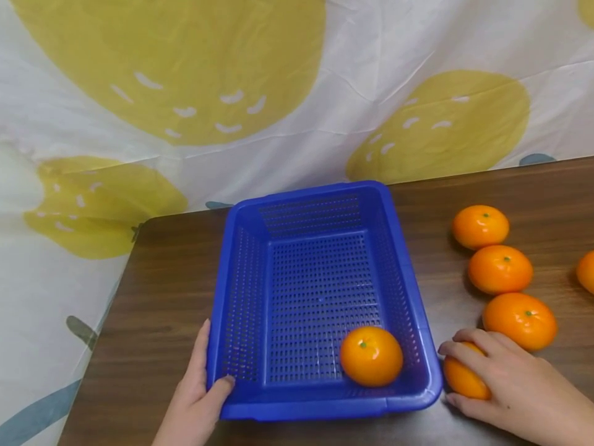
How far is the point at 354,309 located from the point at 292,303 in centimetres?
10.0

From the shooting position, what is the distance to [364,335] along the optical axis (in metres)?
0.389

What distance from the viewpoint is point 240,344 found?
0.440 meters

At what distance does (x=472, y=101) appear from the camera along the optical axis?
1.536 ft

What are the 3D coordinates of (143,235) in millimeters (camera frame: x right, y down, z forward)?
(-337, 31, 706)

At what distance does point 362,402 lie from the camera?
328 millimetres

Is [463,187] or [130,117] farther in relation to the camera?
[463,187]

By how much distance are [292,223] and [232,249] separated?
0.419 ft

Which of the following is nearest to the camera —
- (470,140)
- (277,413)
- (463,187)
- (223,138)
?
(277,413)

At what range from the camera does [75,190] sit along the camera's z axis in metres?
0.541

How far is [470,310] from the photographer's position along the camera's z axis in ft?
1.496

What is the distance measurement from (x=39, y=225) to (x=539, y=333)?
2.352 ft

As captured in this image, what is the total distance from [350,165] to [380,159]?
5.5 cm

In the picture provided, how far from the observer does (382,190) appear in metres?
0.492

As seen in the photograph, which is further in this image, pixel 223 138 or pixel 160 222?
pixel 160 222

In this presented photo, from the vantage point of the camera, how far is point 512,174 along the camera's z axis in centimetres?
59.1

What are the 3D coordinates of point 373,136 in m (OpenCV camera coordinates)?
(0.120, -0.149, 0.497)

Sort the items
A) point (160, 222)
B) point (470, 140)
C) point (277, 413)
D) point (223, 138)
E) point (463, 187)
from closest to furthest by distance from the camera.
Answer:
point (277, 413), point (223, 138), point (470, 140), point (463, 187), point (160, 222)

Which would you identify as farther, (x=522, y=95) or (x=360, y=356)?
(x=522, y=95)

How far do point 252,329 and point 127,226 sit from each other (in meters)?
0.398

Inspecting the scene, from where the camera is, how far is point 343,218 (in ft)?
1.838

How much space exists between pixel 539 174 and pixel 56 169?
0.819 metres

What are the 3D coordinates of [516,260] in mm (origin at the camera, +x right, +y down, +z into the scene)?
(292, 55, 418)
